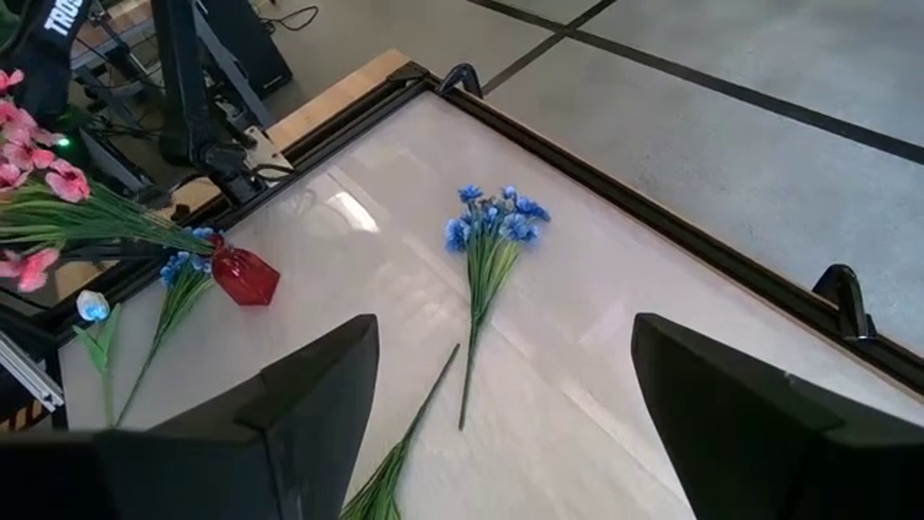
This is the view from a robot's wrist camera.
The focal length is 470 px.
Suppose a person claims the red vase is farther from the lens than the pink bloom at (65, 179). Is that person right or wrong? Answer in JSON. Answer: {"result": "right"}
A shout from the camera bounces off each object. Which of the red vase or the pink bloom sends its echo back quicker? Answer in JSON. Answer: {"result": "the pink bloom"}
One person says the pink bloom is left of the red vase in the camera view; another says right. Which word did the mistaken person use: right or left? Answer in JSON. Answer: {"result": "right"}
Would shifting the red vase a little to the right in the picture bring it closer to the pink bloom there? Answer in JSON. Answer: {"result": "no"}
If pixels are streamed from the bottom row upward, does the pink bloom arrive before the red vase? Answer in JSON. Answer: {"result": "no"}
